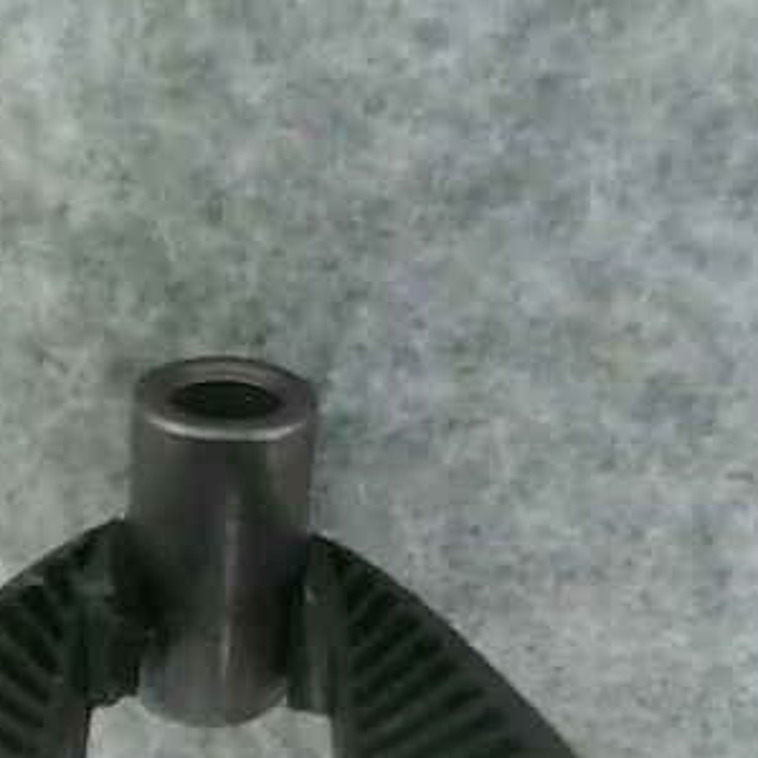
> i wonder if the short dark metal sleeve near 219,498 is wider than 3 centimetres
No
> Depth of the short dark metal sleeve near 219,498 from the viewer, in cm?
Looks like 11.2 centimetres.
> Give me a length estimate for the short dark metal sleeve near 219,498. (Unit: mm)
41 millimetres, roughly.
